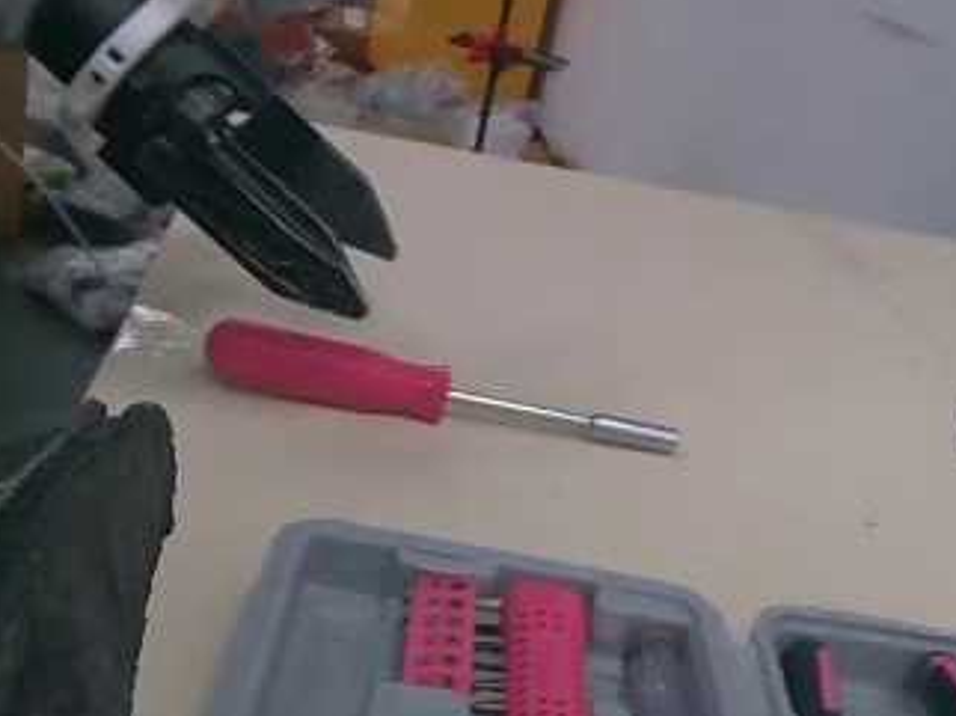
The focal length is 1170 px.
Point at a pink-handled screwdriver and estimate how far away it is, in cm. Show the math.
Position in the image: (250, 355)
Edges: (205, 345), (674, 450)
Size in pixels = sqrt((674 - 205)**2 + (450 - 345)**2) = 481 px
Actual size ~ 17.1 cm
Depth = focal length * actual size / size in pixels = 1170 * 17.1 / 481 = 41.6 cm
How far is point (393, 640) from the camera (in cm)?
28.1
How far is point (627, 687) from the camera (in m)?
0.284
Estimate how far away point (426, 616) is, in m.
0.281
